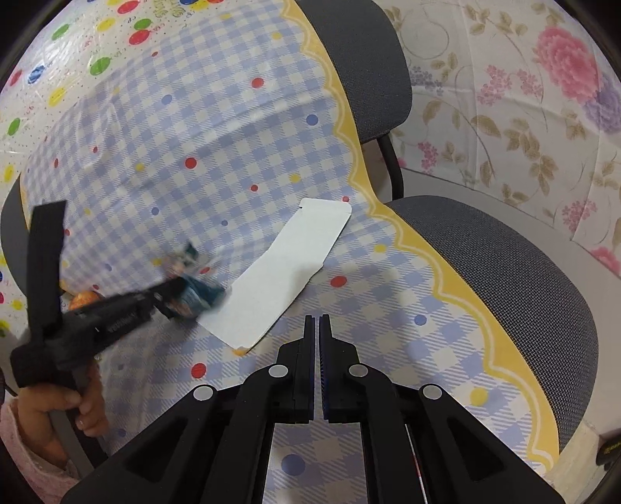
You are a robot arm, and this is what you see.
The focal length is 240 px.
Measure how far pixel x=268, y=249 and pixel x=273, y=375 are from each other.
(1) 226 millimetres (2) 451 millimetres

1

Give me the range from the camera to pixel x=333, y=426.
(1) 13 millimetres (2) 28 millimetres (3) 59 millimetres (4) 124 millimetres

4

In this picture, how far from the camera is pixel x=447, y=340?
(1) 94 millimetres (2) 143 millimetres

2

the depth at pixel x=268, y=249?
(1) 547 millimetres (2) 288 millimetres

2

Pixel x=205, y=116 is how far from the camera?
(1) 228 millimetres (2) 2288 millimetres (3) 491 millimetres (4) 1060 millimetres

1

Does pixel x=273, y=375 lie beyond 100 millimetres of the camera?
(1) No (2) Yes

1

Quick one: depth of pixel x=472, y=349?
(1) 185 millimetres (2) 130 millimetres

2

Quick check: how far is pixel x=151, y=415 from pixel x=205, y=116?
(1) 320 millimetres (2) 642 millimetres (3) 1289 millimetres

1

